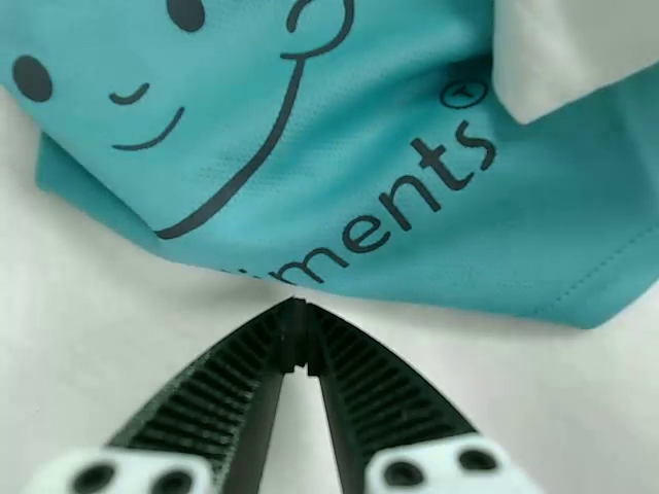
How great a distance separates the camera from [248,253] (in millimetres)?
134

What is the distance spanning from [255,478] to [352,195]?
0.078m

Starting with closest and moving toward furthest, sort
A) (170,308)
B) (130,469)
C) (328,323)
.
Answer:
(130,469), (328,323), (170,308)

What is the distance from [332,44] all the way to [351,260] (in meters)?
0.060

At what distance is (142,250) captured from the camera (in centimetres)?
15.0

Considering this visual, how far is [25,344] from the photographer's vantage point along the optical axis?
0.478ft

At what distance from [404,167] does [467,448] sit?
0.080m

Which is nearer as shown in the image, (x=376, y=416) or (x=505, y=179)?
(x=376, y=416)

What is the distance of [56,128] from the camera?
13.2cm

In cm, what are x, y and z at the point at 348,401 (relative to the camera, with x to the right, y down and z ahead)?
(0.4, 3.0, 9.1)

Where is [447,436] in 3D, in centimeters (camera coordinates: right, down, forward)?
(2.1, 3.3, 8.1)

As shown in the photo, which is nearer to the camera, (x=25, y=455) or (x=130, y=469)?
(x=130, y=469)

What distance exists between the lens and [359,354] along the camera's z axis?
106 millimetres

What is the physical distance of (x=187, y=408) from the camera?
8.9cm

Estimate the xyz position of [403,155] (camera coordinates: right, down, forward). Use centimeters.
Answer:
(2.1, -2.7, 13.5)

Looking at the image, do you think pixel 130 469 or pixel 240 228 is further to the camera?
pixel 240 228

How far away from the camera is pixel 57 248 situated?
150 millimetres

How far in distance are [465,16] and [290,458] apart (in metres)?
0.132

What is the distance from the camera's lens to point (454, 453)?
0.251ft

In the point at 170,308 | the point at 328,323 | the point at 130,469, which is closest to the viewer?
the point at 130,469

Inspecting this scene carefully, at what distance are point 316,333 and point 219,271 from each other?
0.046 m

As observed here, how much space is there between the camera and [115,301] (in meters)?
0.147

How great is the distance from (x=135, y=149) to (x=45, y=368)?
7.4cm
